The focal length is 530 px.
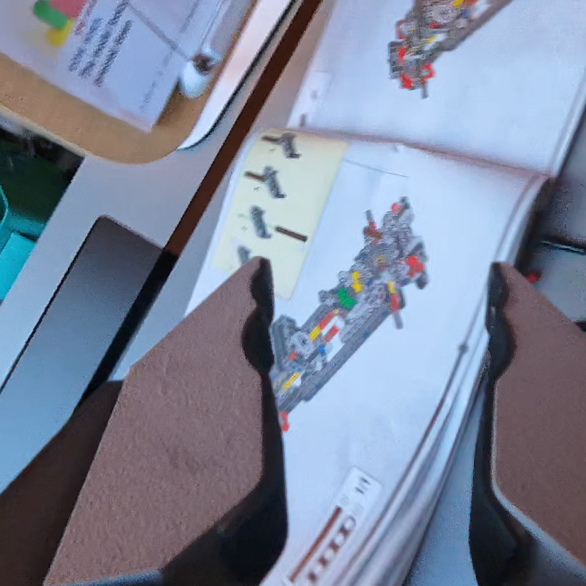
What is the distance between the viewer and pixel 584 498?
65mm

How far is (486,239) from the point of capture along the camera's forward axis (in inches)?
9.99

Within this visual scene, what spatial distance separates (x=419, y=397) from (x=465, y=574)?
0.084 meters

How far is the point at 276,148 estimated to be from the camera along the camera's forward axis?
346mm

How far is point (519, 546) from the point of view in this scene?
2.48 inches

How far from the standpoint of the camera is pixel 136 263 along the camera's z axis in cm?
43.7

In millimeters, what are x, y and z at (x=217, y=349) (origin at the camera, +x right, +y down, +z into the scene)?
(-13, 11, 102)

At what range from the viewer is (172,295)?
403 mm

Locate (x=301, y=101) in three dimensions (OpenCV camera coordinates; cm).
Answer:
(0.9, -13.4, 38.4)

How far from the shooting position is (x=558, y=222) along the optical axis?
25.5cm

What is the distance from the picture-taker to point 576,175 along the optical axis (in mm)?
257

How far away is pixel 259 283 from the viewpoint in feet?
0.404

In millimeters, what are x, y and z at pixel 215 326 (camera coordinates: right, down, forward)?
(-14, 7, 109)
